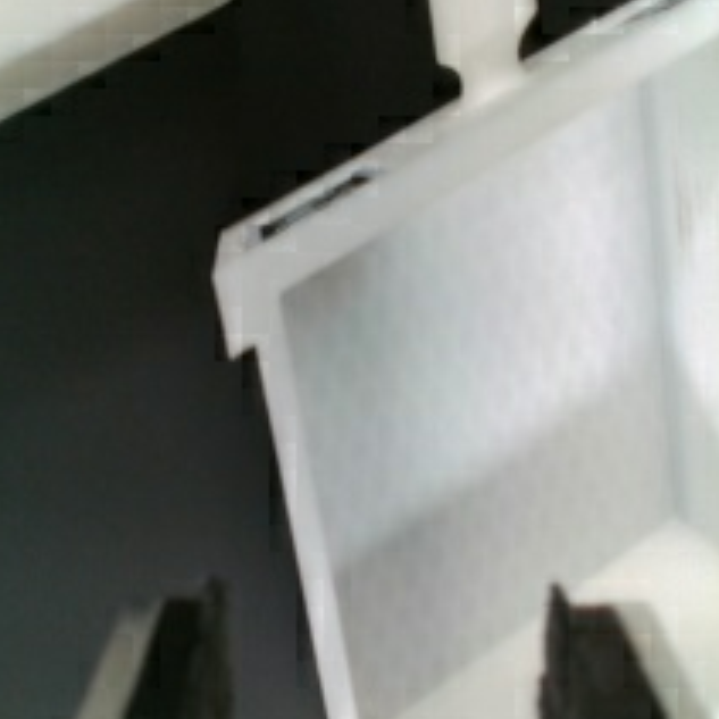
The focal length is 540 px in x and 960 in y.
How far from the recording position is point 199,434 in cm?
12.3

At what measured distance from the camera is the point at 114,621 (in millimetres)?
123

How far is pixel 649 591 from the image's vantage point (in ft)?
0.46

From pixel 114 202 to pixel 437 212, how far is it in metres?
0.07

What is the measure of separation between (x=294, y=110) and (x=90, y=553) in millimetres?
72

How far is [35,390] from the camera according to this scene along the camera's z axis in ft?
0.37

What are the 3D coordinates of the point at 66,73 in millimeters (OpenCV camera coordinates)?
(-58, -32, 106)

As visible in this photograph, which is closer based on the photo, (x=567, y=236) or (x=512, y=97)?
(x=512, y=97)

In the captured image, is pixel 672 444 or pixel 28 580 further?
pixel 672 444

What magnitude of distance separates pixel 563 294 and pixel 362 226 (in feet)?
0.24

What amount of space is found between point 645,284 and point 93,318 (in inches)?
5.29

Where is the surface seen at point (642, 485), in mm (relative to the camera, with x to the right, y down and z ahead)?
(77, 19, 148)

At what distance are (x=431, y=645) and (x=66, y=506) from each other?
8.9 centimetres

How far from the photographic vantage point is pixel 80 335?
0.12m

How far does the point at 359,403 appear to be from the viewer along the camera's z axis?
0.13m

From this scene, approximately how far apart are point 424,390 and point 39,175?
0.09 m

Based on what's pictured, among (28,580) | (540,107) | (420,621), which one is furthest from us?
(420,621)

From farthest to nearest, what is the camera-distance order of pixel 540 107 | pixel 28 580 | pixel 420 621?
pixel 420 621
pixel 28 580
pixel 540 107

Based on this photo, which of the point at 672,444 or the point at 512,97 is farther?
the point at 672,444

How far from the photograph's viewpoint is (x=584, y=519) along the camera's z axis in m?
0.15

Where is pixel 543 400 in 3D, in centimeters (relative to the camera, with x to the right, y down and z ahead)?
(4.7, 0.6, 13.9)

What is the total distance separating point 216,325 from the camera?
0.12 meters

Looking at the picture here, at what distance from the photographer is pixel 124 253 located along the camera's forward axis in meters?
0.12
